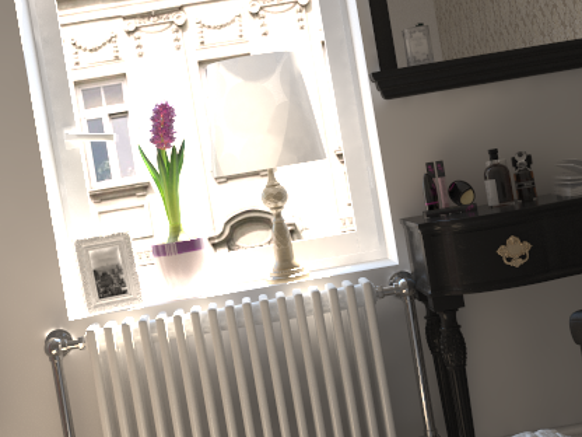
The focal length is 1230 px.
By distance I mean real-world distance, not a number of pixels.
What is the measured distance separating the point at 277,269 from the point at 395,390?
0.48 meters

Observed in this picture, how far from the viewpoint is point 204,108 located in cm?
374

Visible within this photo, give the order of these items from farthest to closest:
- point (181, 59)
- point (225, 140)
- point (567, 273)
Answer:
point (181, 59) → point (225, 140) → point (567, 273)

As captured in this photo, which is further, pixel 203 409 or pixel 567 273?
pixel 203 409

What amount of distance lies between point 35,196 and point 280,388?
87cm

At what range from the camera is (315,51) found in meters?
3.75

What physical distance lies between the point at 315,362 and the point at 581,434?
2.60 ft

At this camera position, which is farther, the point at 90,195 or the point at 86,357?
the point at 90,195

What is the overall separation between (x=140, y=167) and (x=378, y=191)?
2.38 feet

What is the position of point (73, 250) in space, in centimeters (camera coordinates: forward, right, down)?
(353, -62, 9)

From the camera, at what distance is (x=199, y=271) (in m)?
3.56

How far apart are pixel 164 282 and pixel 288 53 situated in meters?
0.75

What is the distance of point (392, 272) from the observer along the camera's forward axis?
3.53 meters

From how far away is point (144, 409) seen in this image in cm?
339

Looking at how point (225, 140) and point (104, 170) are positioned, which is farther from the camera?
point (104, 170)

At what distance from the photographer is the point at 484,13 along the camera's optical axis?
11.5ft

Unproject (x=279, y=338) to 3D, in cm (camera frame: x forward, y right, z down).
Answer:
(352, -3, 34)

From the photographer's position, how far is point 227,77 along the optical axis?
346 cm

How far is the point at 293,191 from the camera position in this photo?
3.76 m

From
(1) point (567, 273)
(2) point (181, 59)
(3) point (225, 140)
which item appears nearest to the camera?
(1) point (567, 273)

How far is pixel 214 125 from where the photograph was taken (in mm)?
3510

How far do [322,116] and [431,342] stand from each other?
775 mm

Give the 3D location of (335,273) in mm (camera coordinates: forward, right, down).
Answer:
(3562, 127, 159)
